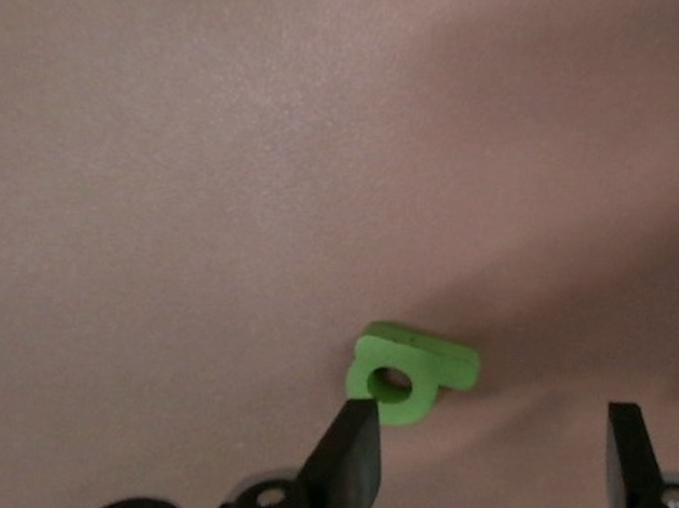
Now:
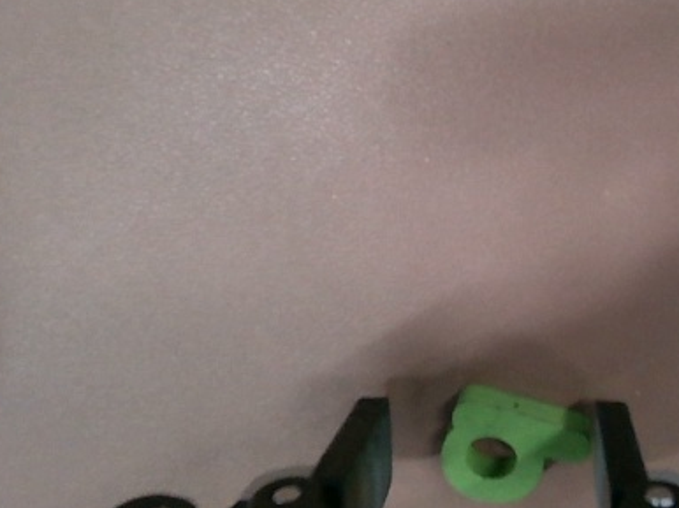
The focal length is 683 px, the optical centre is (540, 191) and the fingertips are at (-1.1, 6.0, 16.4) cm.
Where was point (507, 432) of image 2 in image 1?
[403, 363]
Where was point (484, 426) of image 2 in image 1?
[383, 357]
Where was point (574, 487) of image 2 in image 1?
[467, 414]
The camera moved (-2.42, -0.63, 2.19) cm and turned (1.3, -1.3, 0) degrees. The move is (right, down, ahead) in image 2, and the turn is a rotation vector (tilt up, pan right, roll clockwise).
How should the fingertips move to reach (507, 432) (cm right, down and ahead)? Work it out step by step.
Match in image 1: (403, 363)
Lens distortion: small
Corrected for the turn = (403, 363) rotated by (-1.3, 1.3, 0) degrees = (418, 379)
Disparity in x = 418 - 507 = -89 px
Pixels from centre = 418 - 540 = -122 px
Depth = (focal length · move right - pixels from centre · move ahead) / disparity = (683 · (-2.42) - (-122) · 2.19) / (-89) = (-1652.86 - (-267.18)) / (-89) = -1385.68 / (-89) = 15.6 cm
Right of the camera = (x - centre x) · depth / focal length = (507 - 540) · 15.6 / 683 = -0.8 cm
Down from the camera = (y - centre y) · depth / focal length = (432 - 191) · 15.6 / 683 = 5.5 cm
Offset = (right, down, depth) - fingertips = (-0.8, 5.5, 15.6) - (-1.1, 6.0, 16.4) = (0.3, -0.5, -0.8) cm
Between the fingers? yes
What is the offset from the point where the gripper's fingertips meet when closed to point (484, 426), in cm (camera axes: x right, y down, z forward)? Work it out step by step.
Match in image 1: (383, 357)
Lens distortion: small
Corrected for the turn = (383, 357) rotated by (-1.3, 1.3, 0) degrees = (398, 373)
Disparity in x = 398 - 484 = -86 px
Pixels from centre = 398 - 540 = -142 px
Depth = (focal length · move right - pixels from centre · move ahead) / disparity = (683 · (-2.42) - (-142) · 2.19) / (-86) = (-1652.86 - (-310.98)) / (-86) = -1341.88 / (-86) = 15.6 cm
Right of the camera = (x - centre x) · depth / focal length = (484 - 540) · 15.6 / 683 = -1.3 cm
Down from the camera = (y - centre y) · depth / focal length = (426 - 191) · 15.6 / 683 = 5.4 cm
Offset = (right, down, depth) - fingertips = (-1.3, 5.4, 15.6) - (-1.1, 6.0, 16.4) = (-0.2, -0.6, -0.8) cm
Between the fingers? yes
